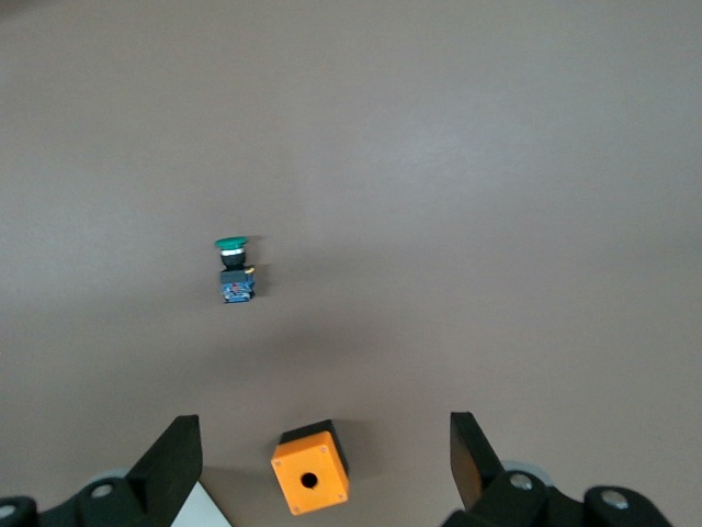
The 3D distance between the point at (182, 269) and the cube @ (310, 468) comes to 294 millimeters.
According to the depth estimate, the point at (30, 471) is 591 millimeters from the camera.
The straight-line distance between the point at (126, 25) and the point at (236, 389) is 466 millimeters.
